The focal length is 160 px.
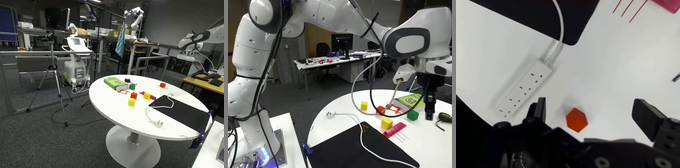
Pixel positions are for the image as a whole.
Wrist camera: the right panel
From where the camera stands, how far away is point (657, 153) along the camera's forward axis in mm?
78

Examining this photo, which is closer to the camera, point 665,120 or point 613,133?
point 665,120

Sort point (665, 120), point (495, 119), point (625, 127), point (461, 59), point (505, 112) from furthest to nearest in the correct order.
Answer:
point (625, 127) > point (495, 119) > point (505, 112) > point (461, 59) > point (665, 120)

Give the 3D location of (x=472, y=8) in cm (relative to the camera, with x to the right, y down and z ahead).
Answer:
(-22.4, -17.7, 36.0)

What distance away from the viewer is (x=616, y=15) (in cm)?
41.0

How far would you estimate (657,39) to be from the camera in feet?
1.491

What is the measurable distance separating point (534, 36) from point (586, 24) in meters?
0.136

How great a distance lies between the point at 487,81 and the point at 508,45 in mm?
131

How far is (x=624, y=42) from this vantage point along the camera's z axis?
449 mm

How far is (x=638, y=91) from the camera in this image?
53.6cm

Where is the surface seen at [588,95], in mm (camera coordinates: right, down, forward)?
(67, 37, 522)

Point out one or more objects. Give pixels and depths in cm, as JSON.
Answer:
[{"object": "red block", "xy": [576, 120], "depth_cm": 50.4}, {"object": "black placemat", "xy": [531, 14], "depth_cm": 38.1}]

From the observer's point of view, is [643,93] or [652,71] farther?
[643,93]

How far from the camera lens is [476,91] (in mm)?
467

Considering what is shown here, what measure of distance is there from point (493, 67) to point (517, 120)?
0.672 feet

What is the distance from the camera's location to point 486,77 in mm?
449

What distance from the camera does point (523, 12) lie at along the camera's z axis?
377 mm

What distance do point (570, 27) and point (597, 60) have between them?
0.123 meters
